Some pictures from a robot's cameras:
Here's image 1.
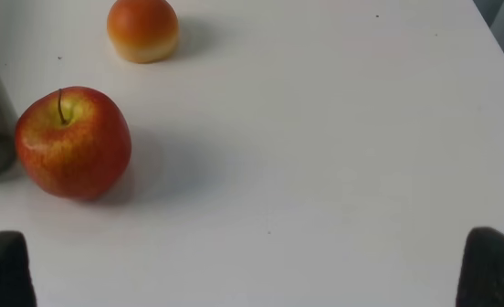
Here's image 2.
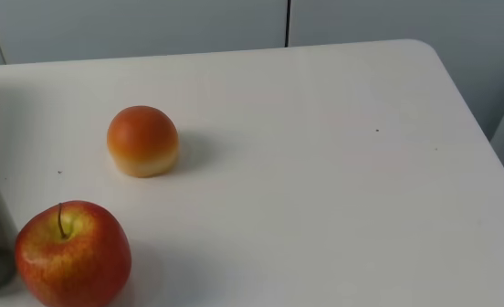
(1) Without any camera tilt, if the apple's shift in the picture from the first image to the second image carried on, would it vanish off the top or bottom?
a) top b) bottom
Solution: b
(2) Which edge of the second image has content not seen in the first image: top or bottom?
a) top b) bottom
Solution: a
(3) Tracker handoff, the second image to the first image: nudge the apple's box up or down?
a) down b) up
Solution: b
